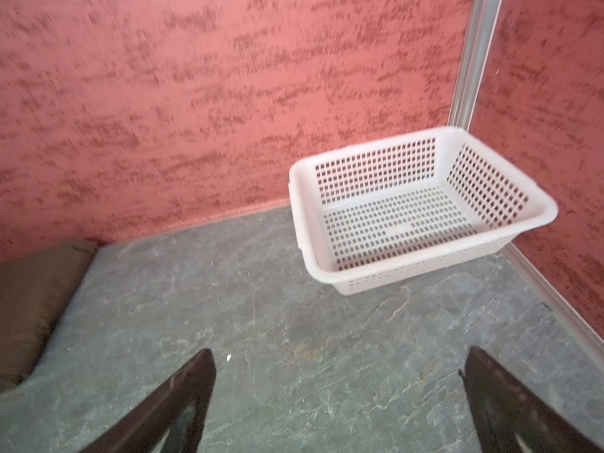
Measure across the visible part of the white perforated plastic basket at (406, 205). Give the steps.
Physical span ≈ 35.0 cm
Edge pixels: (296, 235), (521, 171)
Apparent span = √((521 − 296)² + (235 − 171)²) = 234 px
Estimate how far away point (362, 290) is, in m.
0.39
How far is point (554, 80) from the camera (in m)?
0.35
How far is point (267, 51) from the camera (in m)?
0.40
